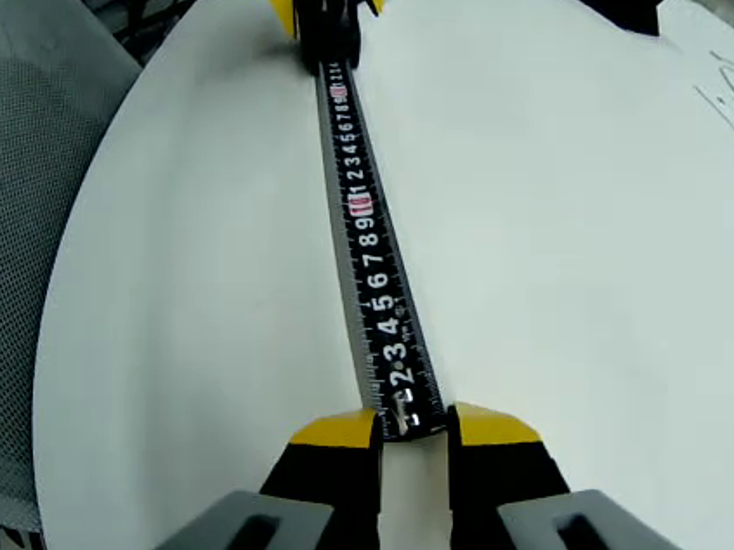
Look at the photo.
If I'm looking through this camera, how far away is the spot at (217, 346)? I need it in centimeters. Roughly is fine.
15 cm.
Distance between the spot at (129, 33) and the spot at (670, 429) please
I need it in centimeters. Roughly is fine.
Straight line: 141 cm.
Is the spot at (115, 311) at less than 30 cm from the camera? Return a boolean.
true
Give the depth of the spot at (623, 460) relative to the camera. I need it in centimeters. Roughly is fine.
Estimated at 11 cm.
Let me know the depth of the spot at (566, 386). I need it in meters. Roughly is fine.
Looks like 0.13 m.
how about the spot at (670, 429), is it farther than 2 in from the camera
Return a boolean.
true
